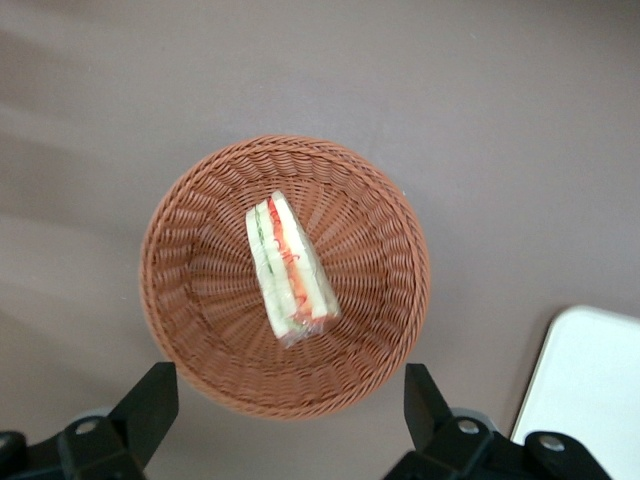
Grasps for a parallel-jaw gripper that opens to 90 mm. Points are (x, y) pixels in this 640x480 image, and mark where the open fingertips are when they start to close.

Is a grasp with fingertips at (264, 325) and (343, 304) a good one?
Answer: Yes

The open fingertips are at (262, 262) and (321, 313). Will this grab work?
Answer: No

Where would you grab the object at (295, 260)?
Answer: [[247, 279], [319, 244]]

